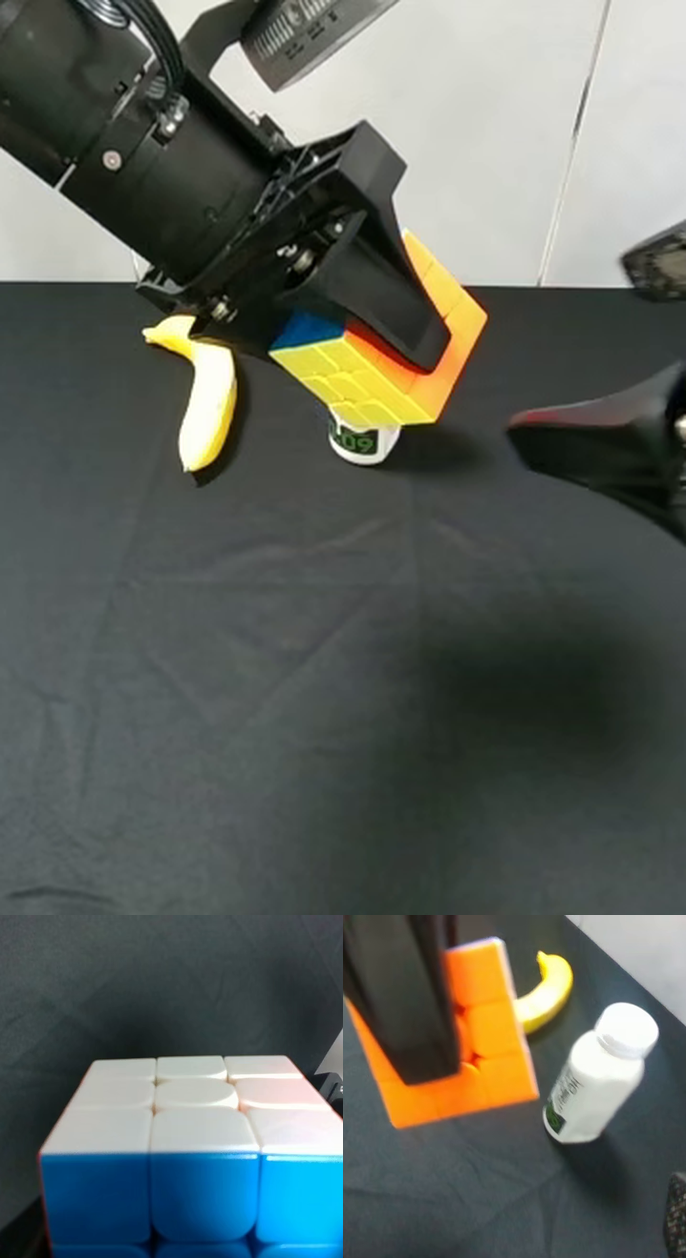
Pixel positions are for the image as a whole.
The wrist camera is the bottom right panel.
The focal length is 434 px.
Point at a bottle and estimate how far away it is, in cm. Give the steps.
Position in the image: (598, 1082)
Edges: (567, 1059), (632, 1091)
Size in pixels = √((632 − 567)² + (1091 − 1059)²) = 72 px
Actual size ≈ 5.6 cm
Distance from the camera = focal length × actual size / size in pixels = 434 × 5.6 / 72 = 33.8 cm
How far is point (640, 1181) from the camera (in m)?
0.417
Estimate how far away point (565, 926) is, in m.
0.604
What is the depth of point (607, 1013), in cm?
31.7
